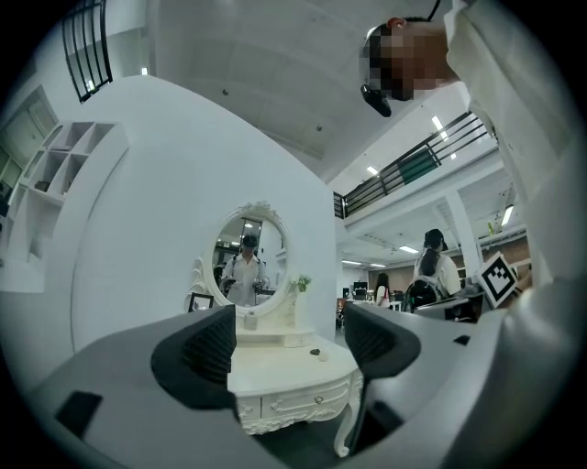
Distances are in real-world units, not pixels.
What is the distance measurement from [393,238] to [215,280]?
4.800 meters

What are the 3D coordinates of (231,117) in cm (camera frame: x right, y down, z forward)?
(-62.5, -121.5, 108.5)

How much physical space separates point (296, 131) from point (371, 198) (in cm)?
322.3

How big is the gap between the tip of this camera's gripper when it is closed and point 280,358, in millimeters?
640

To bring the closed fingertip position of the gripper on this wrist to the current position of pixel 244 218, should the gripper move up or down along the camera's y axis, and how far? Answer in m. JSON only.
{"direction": "up", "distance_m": 0.169}

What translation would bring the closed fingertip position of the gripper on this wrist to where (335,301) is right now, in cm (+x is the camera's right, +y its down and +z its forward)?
(32.5, 46.5, 89.7)

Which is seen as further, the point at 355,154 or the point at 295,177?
the point at 355,154

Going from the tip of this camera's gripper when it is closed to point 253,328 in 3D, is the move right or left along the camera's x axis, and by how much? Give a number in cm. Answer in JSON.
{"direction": "left", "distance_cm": 20.6}

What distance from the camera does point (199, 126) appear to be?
90.2 centimetres

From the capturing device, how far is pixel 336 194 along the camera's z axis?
12.149 feet

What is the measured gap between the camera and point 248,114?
3.418 m

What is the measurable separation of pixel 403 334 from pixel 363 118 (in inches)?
197.90

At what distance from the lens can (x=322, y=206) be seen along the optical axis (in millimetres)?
1231

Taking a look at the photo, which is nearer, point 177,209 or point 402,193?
point 177,209

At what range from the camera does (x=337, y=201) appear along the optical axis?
364.5 cm

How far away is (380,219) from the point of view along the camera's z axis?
2656 millimetres

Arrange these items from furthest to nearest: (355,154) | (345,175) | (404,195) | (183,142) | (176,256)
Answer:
(345,175) > (355,154) > (404,195) > (183,142) > (176,256)

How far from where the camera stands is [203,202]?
77.2 centimetres

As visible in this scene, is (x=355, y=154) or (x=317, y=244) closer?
(x=317, y=244)

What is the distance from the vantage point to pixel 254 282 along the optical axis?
81.3 centimetres

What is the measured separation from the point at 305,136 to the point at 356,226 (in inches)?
135.08

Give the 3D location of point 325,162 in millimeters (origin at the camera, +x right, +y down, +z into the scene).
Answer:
(1216, -2797, 4795)

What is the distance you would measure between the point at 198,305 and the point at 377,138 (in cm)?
521.7

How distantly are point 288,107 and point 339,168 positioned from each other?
2.596 metres

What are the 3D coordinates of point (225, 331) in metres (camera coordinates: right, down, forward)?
(-0.039, 0.054, 0.065)

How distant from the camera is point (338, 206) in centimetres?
361.2

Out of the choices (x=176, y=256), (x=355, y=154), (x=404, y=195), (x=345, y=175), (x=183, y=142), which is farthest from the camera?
(x=345, y=175)
